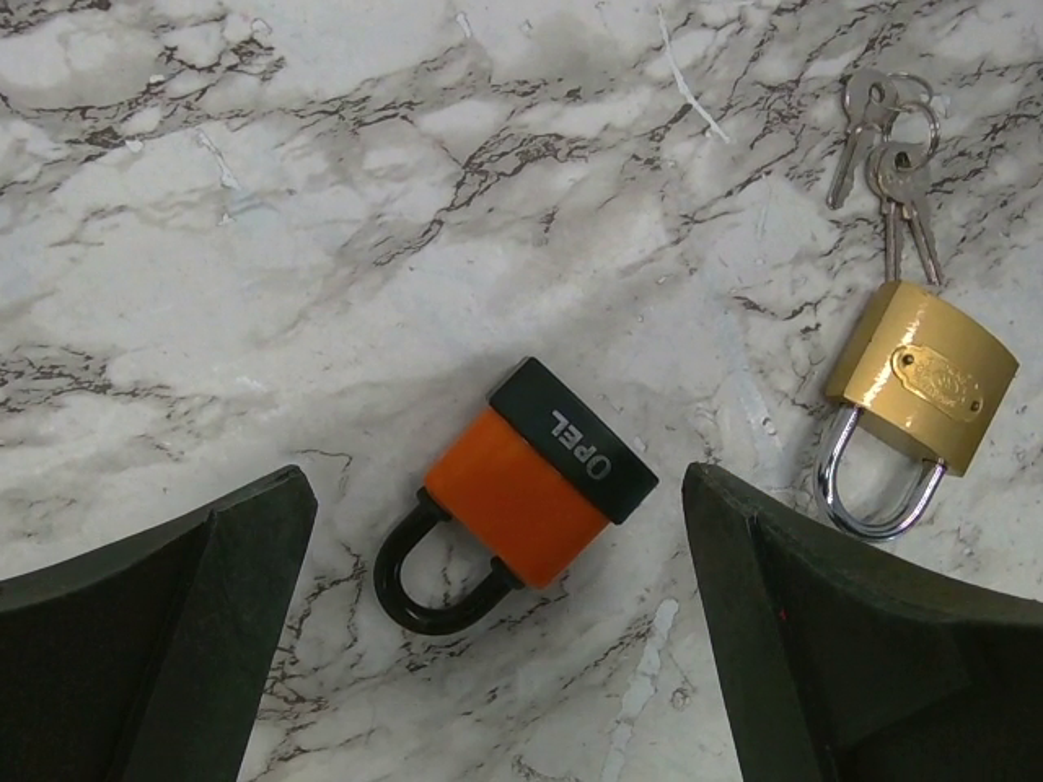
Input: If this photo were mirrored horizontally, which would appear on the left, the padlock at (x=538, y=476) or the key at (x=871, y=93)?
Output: the key
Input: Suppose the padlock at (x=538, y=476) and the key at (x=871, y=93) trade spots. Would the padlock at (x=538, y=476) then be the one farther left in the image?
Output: no
